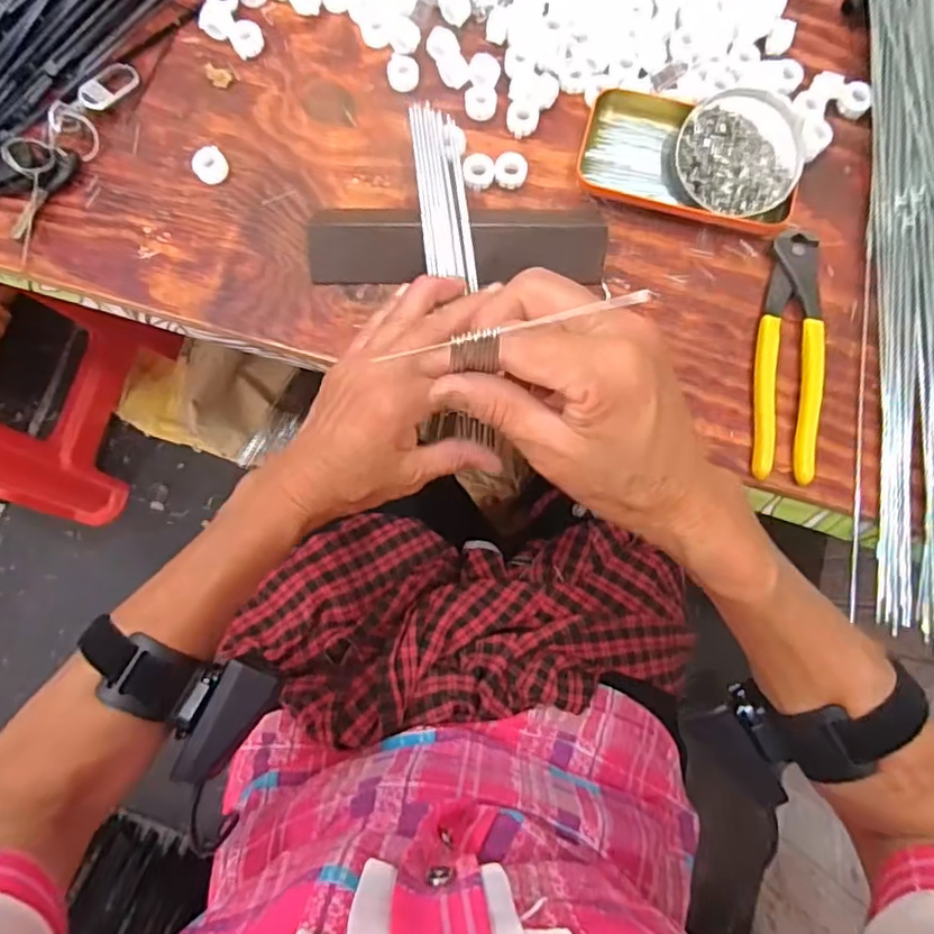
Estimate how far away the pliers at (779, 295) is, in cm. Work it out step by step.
Opposite edges: (812, 236), (797, 484)
True size across the line of sight ≈ 16.4 cm
Size in pixels = √((812 − 797)² + (484 − 236)²) = 248 px
Focal length ≈ 650 px
Distance from the camera = focal length × true size ÷ size in pixels = 650 × 16.4 ÷ 248 = 43.0 cm
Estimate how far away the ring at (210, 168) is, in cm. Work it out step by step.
Opposite edges: (210, 145), (210, 185)
True size across the line of sight ≈ 2.8 cm
Size in pixels = 185 − 145 = 40 px
Distance from the camera = focal length × true size ÷ size in pixels = 650 × 2.8 ÷ 40 = 45.5 cm
